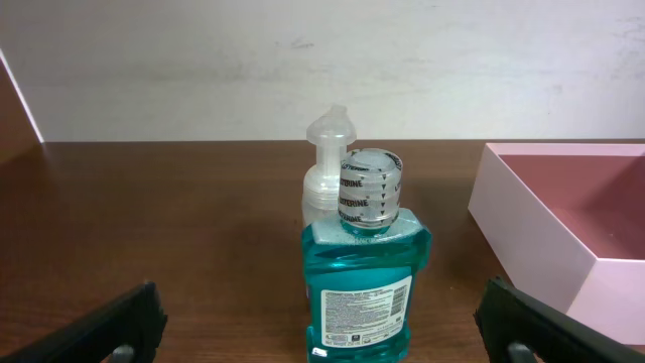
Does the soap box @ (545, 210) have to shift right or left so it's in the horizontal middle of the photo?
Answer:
left
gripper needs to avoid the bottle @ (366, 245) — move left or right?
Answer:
left
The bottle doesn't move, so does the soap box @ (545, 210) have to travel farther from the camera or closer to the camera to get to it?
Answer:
closer
